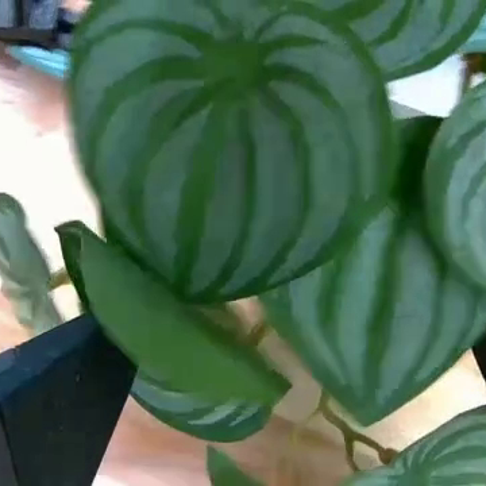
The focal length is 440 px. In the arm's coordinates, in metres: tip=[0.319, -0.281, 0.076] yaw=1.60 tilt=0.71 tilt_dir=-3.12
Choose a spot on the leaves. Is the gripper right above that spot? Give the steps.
Leaves: at (240, 162)
Spot straight below the gripper: (319, 316)
Error right in the image ≈ -0.016 m
Error up in the image ≈ 0.013 m
Image right, in the arm's axes = (cos(yaw), sin(yaw)) = (cos(1.60), sin(1.60)) = (-0.029, 1.000)
Image up, in the arm's axes = (-sin(yaw), cos(yaw)) = (-1.000, -0.029)
Move = error right × image right + error up × image up = -0.016 × (-0.029, 1.000) + 0.013 × (-1.000, -0.029) = (-0.013, -0.016) m
Target = tip + move = (0.319, -0.281) + (-0.013, -0.016) = (0.306, -0.297) m
Length of the move = √((-0.013)² + (-0.016)²) = 0.021 m
Lined up (within 0.02 m)? 0.021 ≥ 0.02, so no
